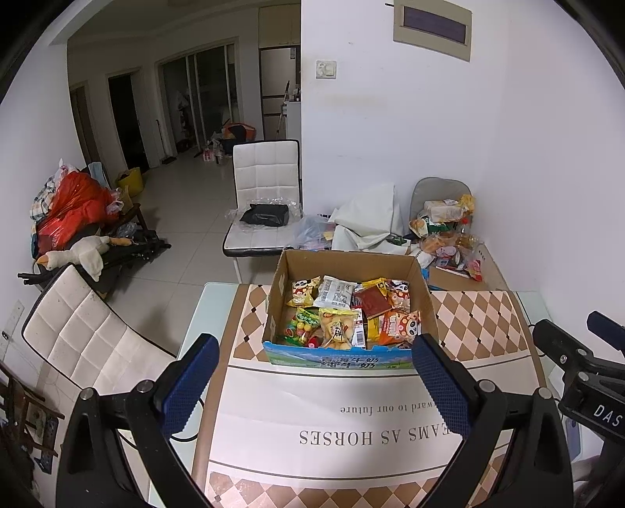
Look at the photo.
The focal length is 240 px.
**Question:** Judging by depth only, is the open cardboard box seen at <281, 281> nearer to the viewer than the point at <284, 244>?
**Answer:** Yes.

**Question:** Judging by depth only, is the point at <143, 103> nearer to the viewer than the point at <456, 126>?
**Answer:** No.

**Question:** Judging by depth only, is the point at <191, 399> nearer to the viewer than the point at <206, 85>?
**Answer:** Yes.

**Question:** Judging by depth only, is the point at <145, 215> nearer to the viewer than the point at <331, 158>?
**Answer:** No.

